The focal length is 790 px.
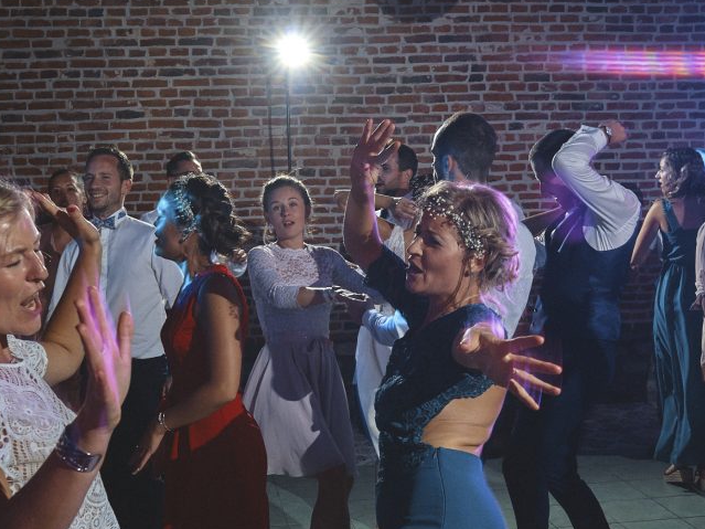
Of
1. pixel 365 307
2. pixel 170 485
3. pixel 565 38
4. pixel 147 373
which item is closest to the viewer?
pixel 170 485

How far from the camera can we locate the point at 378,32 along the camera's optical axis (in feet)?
19.6

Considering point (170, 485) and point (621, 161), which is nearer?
point (170, 485)

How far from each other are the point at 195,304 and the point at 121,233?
5.33 feet

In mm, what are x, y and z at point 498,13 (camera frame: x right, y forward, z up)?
(1092, 6108, 1883)

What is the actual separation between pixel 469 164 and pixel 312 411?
1.15m

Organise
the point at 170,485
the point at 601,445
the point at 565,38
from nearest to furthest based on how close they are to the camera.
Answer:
the point at 170,485
the point at 601,445
the point at 565,38

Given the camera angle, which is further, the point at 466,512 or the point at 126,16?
the point at 126,16

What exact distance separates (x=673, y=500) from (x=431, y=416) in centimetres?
295

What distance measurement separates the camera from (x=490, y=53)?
6113 mm

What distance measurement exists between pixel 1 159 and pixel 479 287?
466cm

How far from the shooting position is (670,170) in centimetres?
451

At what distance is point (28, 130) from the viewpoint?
5.68 m

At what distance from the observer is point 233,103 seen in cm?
589

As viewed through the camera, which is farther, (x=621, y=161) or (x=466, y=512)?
(x=621, y=161)

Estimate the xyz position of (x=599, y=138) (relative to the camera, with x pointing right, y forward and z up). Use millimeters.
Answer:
(973, 3200, 494)

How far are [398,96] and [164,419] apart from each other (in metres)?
4.18

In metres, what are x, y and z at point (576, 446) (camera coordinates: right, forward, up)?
(0.89, 3.18, -0.73)

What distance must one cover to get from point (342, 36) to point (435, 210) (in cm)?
415

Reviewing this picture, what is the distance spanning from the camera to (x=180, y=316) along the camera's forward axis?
2.42 m

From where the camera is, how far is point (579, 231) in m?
3.24

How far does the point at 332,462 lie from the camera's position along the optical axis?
3.07 metres

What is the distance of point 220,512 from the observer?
2284mm
